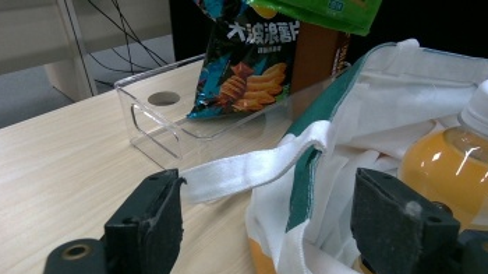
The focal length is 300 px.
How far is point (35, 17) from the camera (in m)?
1.26
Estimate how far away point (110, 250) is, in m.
0.07
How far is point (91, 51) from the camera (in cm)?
148.9
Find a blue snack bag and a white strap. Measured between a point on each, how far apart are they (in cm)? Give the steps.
Blue snack bag: pixel (244, 78), depth ≈ 36.7 cm
White strap: pixel (234, 174), depth ≈ 14.8 cm
Offset across the image ≈ 11.1 cm
Depth offset = 36.7 − 14.8 = 21.9 cm
Straight-line distance = √(offset across the image² + depth offset²) = √(11.1² + 21.9²) = 24.6 cm
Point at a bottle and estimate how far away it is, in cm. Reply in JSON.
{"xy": [466, 165], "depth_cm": 13.9}
